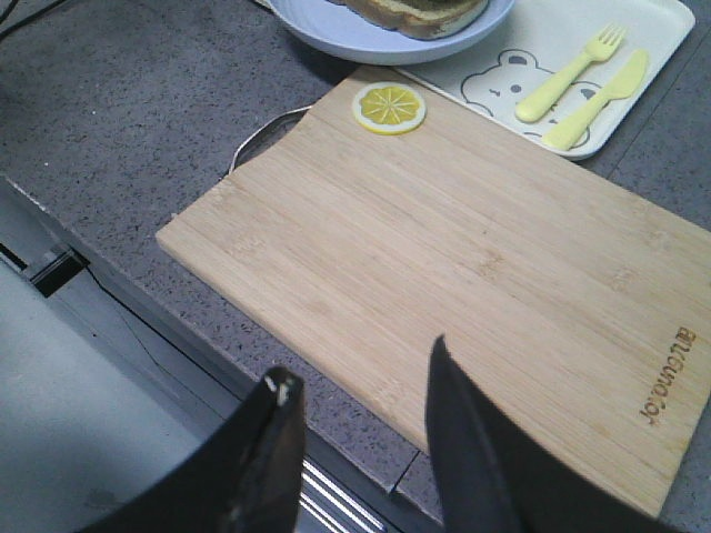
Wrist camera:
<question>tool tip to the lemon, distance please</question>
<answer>348 mm.</answer>
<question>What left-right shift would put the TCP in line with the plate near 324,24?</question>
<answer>Left by 30 mm.</answer>
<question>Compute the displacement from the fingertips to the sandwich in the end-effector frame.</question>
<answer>Right by 49 mm; up by 93 mm; forward by 402 mm.</answer>
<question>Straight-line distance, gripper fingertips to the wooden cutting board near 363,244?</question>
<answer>249 mm.</answer>
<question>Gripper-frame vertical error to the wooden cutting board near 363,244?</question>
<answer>Down by 51 mm.</answer>
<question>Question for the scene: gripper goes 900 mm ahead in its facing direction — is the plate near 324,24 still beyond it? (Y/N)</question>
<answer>N.</answer>
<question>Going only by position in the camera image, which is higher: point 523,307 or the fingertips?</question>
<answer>Point 523,307.</answer>
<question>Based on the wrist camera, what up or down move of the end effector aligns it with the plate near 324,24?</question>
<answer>Up by 90 mm.</answer>
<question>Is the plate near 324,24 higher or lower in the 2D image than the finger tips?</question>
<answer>Higher.</answer>
